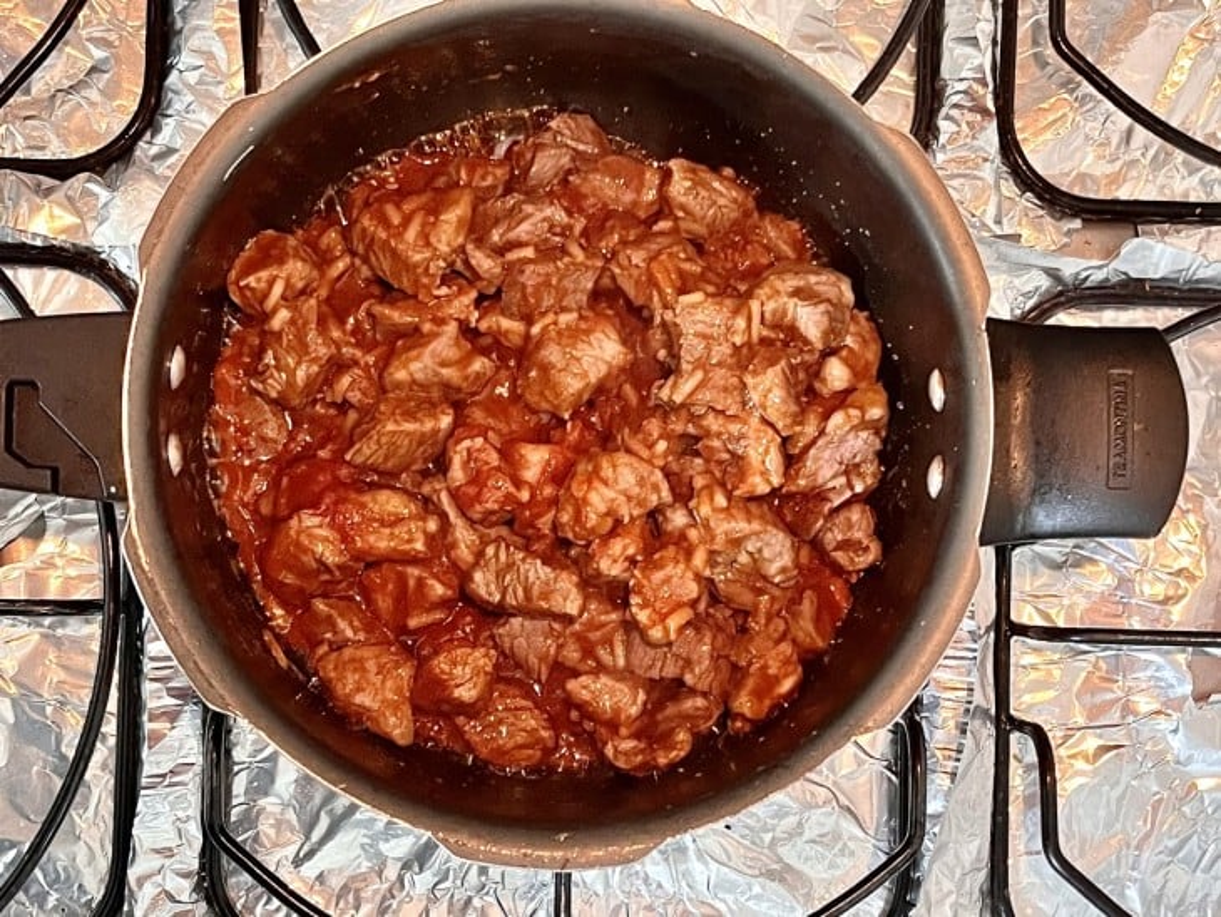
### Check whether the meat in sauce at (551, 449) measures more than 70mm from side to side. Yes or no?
Yes

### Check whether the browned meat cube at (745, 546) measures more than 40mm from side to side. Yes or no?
No

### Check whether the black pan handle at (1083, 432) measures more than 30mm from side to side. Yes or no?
Yes

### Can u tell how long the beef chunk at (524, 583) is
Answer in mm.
33mm

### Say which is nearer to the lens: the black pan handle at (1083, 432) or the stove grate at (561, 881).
The black pan handle

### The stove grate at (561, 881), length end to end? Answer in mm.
216mm

